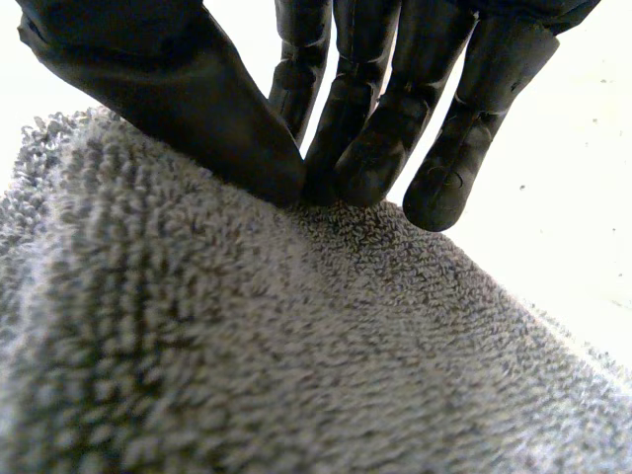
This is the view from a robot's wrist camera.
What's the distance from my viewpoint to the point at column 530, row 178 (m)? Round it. 0.58
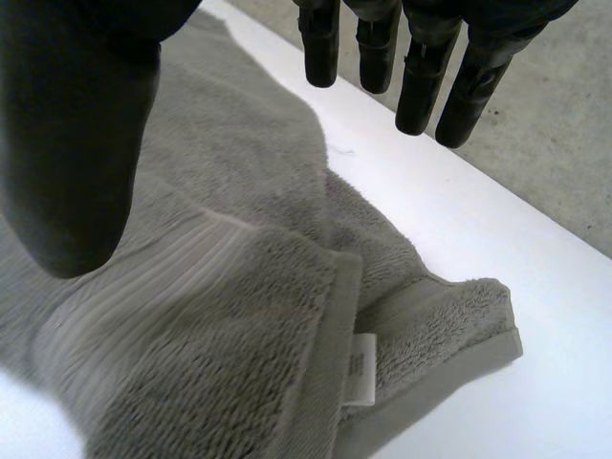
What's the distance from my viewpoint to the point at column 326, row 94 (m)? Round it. 0.56
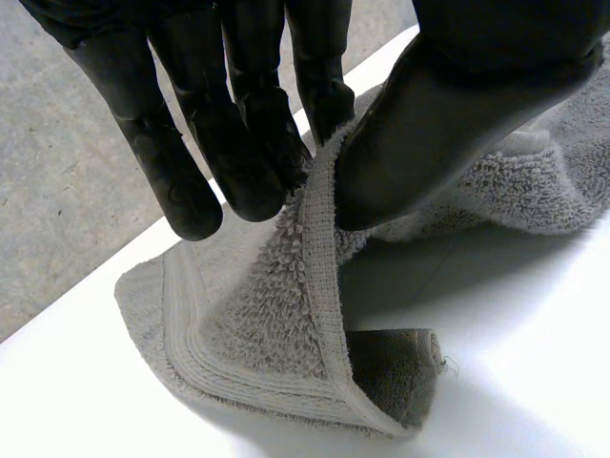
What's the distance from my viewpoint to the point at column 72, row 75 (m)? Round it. 0.55
